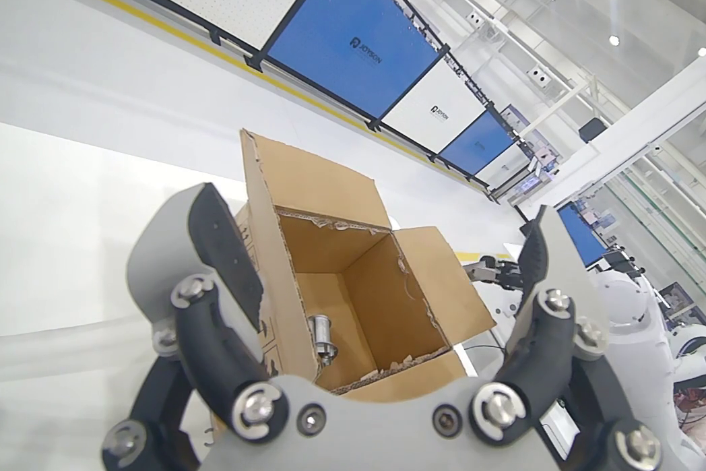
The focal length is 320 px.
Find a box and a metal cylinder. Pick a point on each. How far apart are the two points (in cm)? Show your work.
Box: at (397, 296), depth: about 57.4 cm
Metal cylinder: at (319, 323), depth: about 50.0 cm
Difference across the image: about 12.7 cm
Depth difference = 57.4 - 50.0 = 7.4 cm
Distance = sqrt(difference across the image^2 + depth difference^2) = sqrt(12.7^2 + 7.4^2) = 14.7 cm
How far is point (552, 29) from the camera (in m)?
6.245
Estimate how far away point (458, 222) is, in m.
3.678
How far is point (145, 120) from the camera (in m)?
1.400
